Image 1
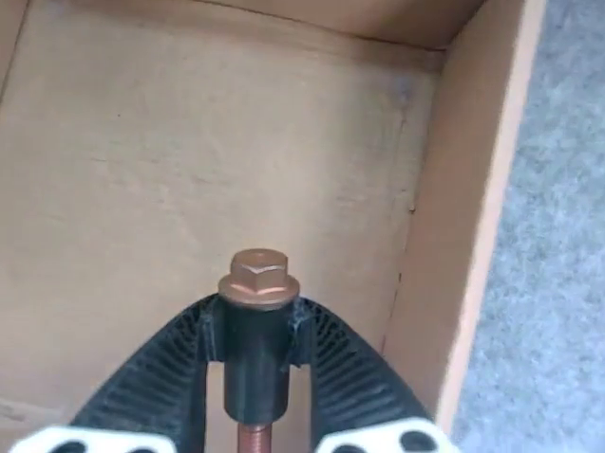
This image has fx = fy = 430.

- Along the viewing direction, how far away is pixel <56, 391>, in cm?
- The depth is 18.9 cm.
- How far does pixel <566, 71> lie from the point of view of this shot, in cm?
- 18.0 cm, roughly.
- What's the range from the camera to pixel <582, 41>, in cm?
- 18.0 cm, roughly.
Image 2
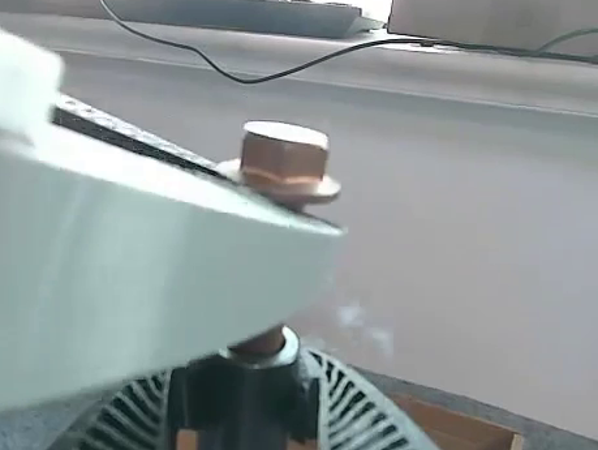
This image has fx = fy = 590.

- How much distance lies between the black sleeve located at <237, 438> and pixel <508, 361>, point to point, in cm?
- About 37.4 cm, straight-line.
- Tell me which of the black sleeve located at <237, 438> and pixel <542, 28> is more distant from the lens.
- Pixel <542, 28> is more distant.
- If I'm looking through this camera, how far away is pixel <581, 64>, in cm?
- About 32.1 cm from the camera.
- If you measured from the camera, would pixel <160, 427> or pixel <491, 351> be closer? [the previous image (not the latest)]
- That's pixel <160, 427>.
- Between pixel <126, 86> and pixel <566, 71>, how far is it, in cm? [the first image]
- The distance is about 19.3 cm.
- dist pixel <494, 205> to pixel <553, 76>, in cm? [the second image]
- About 10.5 cm, straight-line.
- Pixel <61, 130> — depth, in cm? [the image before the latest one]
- The camera is 19.8 cm from pixel <61, 130>.
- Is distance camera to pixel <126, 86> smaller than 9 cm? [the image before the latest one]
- No
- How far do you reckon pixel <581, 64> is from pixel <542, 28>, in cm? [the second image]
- Looks like 3.0 cm.
